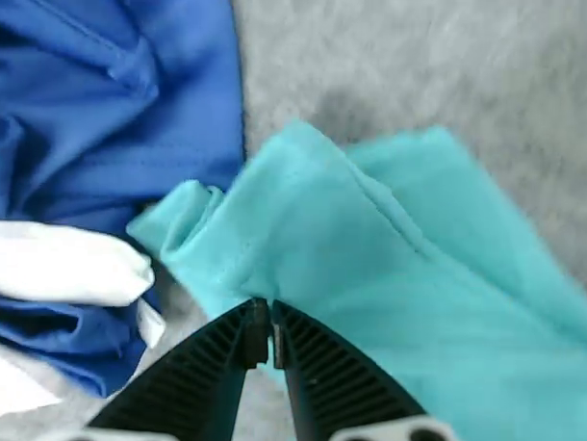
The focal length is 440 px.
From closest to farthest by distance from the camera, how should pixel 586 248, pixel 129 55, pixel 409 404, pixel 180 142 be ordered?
pixel 409 404 → pixel 129 55 → pixel 180 142 → pixel 586 248

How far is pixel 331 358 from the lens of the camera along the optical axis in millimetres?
98

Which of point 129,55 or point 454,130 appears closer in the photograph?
point 129,55

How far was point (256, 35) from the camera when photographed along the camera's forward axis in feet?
0.42

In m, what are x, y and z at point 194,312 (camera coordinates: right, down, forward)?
(-0.041, 0.038, 0.183)

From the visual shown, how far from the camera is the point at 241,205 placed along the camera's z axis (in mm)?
133

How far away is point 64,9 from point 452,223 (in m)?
0.13

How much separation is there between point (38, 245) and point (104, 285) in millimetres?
21

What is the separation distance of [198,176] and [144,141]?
1.9cm

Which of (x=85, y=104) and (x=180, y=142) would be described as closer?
(x=85, y=104)

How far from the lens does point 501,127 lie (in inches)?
5.54

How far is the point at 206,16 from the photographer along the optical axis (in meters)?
0.12

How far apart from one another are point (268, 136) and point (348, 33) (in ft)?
0.13

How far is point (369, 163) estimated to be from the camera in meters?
0.14

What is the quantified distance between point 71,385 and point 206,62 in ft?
0.38

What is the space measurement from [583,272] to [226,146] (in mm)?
142

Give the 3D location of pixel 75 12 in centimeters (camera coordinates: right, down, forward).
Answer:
(-5.2, -5.0, 10.4)

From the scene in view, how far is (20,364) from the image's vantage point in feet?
0.43

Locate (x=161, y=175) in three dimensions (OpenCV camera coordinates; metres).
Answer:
(-0.042, -0.014, 0.137)

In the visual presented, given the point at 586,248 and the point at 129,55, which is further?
the point at 586,248

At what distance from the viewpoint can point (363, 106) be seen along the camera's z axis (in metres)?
0.14

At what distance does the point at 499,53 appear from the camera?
12.9cm

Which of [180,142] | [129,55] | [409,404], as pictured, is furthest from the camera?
[180,142]
